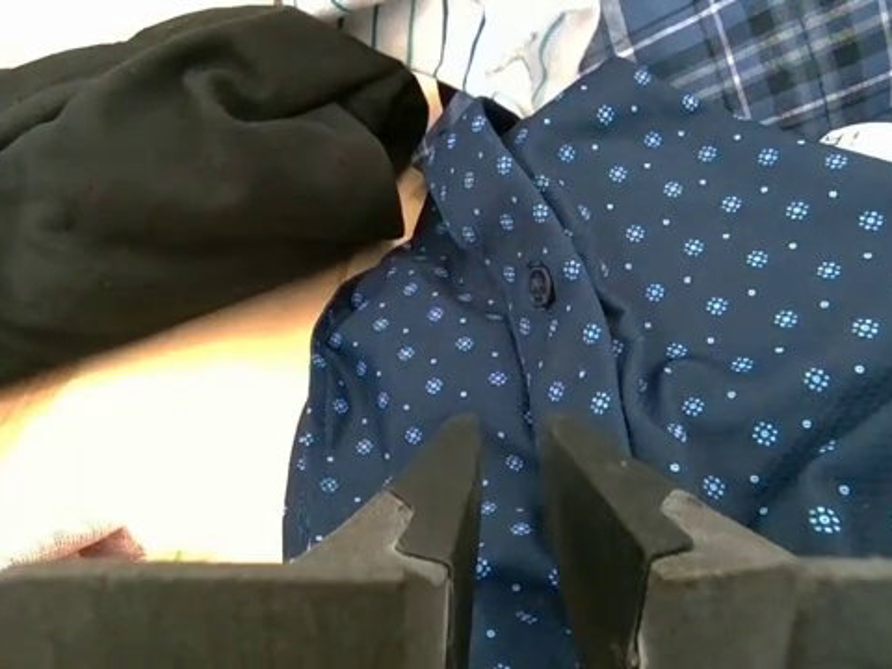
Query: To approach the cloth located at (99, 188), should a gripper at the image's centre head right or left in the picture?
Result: left
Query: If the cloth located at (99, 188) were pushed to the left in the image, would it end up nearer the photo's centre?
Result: no
